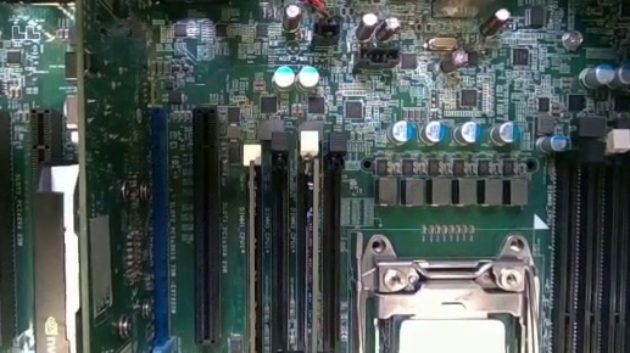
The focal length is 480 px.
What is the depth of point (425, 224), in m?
0.190
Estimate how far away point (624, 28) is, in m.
0.190
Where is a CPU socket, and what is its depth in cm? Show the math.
Location: (451, 347)
Edge pixels: (374, 335), (539, 335)
Span in pixels = 539 - 374 = 165 px
Physical span ≈ 6.7 cm
Distance = focal length · physical span / span in pixels = 480 · 6.7 / 165 = 19.5 cm
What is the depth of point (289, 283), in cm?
18.8
